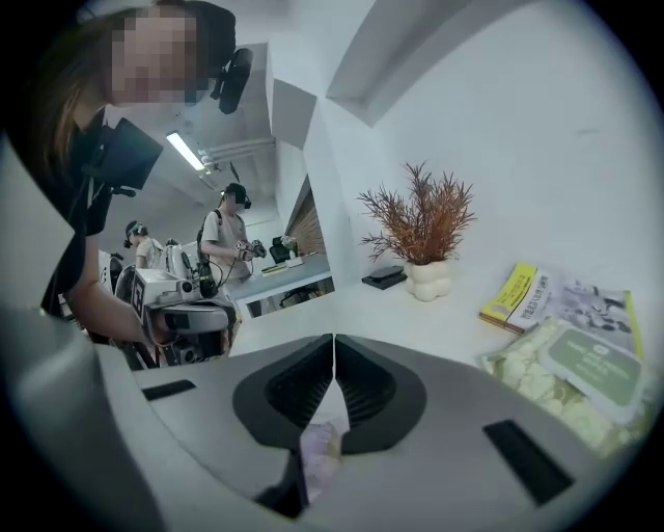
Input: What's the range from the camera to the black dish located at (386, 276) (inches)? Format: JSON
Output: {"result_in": 18.0}
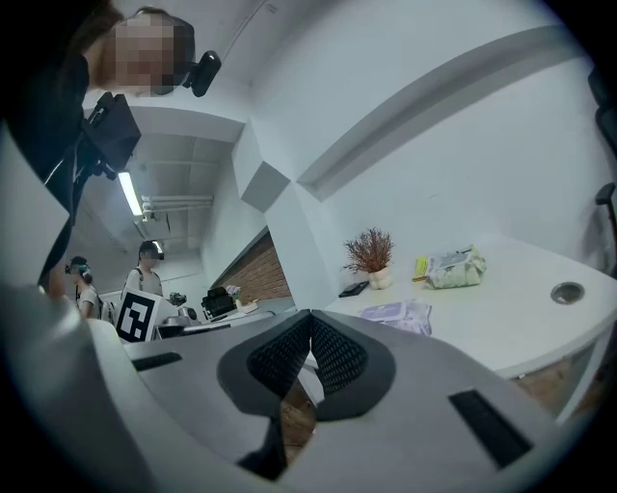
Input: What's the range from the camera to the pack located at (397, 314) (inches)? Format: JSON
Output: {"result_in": 8.9}
